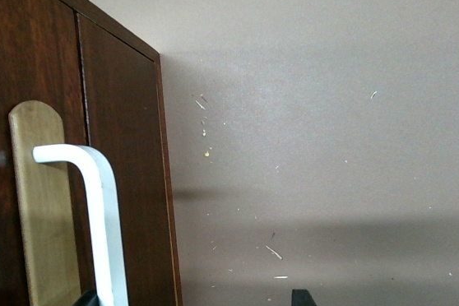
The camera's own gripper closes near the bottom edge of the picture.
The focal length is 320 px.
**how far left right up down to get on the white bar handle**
1.6 inches left and 2.8 inches up.

